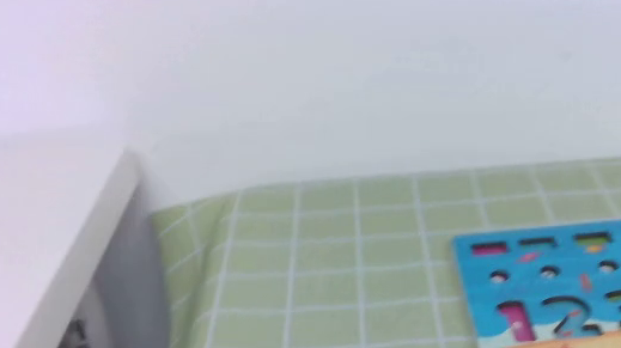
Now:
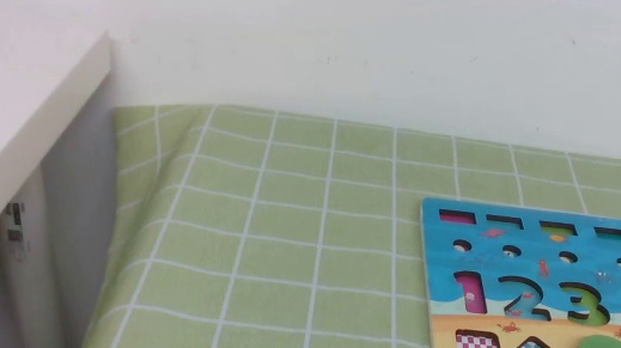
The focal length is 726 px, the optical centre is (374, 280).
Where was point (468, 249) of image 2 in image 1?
[506, 278]
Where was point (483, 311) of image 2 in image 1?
[533, 338]
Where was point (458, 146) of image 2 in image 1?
[478, 178]
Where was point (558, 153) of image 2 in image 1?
[579, 163]
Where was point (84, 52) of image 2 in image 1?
[111, 169]
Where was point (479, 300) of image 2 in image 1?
[526, 328]
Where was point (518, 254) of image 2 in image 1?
[557, 273]
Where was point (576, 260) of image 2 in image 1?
[617, 267]
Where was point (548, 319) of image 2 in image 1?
[600, 334]
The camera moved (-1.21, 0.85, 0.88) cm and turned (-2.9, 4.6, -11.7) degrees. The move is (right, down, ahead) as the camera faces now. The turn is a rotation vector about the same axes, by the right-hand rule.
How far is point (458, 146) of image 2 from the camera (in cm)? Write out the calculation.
In image 1: (478, 178)
Lens distortion: small
With the camera's turn undone = (478, 178) rotated by (2.9, -4.6, 11.7) degrees = (442, 159)
Disparity in x = 442 - 458 = -16 px
Pixels from centre = 442 - 374 = 68 px
Depth = (focal length * move right - pixels from centre * move ahead) / disparity = (726 * (-1.21) - 68 * 0.88) / (-16) = (-878.46 - 59.84) / (-16) = -938.3 / (-16) = 58.6 cm
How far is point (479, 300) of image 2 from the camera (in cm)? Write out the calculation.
In image 1: (526, 328)
Lens distortion: small
With the camera's turn undone = (526, 328) rotated by (2.9, -4.6, 11.7) degrees = (457, 314)
Disparity in x = 457 - 479 = -22 px
Pixels from centre = 457 - 374 = 83 px
Depth = (focal length * move right - pixels from centre * move ahead) / disparity = (726 * (-1.21) - 83 * 0.88) / (-22) = (-878.46 - 73.04) / (-22) = -951.5 / (-22) = 43.2 cm
